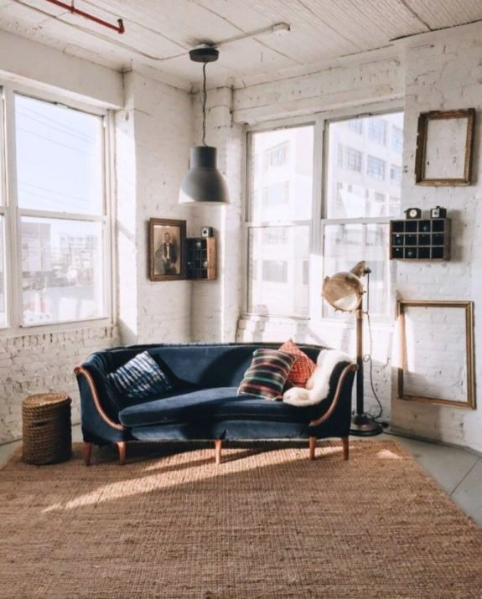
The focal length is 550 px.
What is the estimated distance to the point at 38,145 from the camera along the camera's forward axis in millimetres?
4684

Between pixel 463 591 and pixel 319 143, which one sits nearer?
pixel 463 591

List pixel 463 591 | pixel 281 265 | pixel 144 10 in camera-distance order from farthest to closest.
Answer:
pixel 281 265, pixel 144 10, pixel 463 591

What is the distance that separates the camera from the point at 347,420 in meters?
4.06

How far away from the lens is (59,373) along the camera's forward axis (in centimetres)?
487

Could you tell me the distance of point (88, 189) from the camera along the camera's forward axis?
516 cm

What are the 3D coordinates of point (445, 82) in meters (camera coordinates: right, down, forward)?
(1.60, -1.70, 4.32)

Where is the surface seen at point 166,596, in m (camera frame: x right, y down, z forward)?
(-0.34, 1.34, 2.50)

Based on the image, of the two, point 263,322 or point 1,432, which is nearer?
point 1,432

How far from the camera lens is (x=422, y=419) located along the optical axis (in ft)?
15.0

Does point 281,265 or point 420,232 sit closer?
point 420,232

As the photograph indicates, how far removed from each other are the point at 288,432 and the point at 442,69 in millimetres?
3052

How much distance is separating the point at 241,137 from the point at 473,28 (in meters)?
2.42

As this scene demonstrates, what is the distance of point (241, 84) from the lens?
5555mm

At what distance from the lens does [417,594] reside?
98.3 inches

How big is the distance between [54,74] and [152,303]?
87.1 inches

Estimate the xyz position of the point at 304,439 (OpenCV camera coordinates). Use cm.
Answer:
(48, 105, 413)

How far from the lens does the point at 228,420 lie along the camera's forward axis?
13.0 ft

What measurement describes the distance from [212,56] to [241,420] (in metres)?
3.04

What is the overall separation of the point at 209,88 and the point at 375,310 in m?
2.81

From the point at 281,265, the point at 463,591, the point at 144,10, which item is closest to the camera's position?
the point at 463,591

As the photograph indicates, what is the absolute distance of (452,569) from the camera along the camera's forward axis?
2695 millimetres

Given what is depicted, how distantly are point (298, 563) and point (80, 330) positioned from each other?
10.0 feet
